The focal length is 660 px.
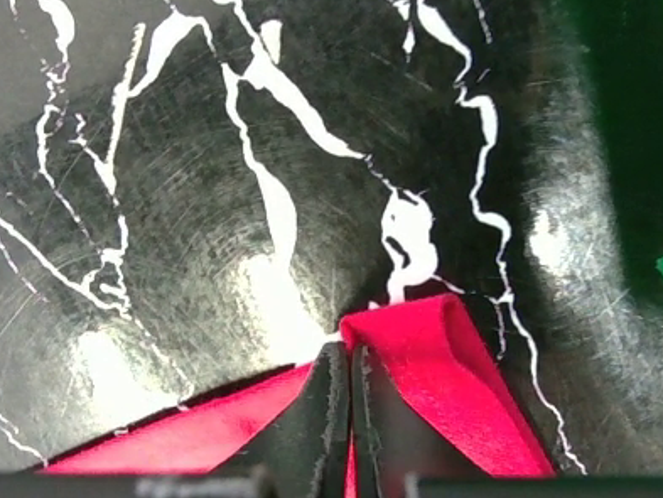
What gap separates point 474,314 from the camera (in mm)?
144

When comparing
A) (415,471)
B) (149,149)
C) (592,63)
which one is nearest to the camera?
(415,471)

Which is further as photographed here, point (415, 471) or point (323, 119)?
point (323, 119)

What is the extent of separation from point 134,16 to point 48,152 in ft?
0.12

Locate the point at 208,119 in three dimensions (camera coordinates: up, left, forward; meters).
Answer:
(0.027, 0.026, 0.141)

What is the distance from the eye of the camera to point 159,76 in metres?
0.14

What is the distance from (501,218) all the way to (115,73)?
87 millimetres

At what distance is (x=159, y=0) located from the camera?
0.14m

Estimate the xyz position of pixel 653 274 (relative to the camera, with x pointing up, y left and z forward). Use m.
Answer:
(-0.005, -0.067, 0.135)

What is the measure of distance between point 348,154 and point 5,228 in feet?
0.27

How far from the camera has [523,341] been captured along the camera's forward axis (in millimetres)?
144

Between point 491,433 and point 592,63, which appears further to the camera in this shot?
point 491,433

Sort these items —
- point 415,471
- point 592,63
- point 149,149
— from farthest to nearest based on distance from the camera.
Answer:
point 149,149, point 592,63, point 415,471

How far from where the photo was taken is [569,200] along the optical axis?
0.13 m

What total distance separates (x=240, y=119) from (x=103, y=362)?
0.07m

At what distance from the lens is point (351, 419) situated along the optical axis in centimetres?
10.4

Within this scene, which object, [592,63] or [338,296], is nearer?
[592,63]

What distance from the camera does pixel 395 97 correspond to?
133 millimetres

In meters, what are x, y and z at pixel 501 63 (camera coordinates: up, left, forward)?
(0.036, -0.033, 0.128)

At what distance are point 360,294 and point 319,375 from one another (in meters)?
0.03

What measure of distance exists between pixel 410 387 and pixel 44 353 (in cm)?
9.2

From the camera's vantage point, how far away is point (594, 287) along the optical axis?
0.14 metres

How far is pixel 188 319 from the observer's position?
15.6 centimetres
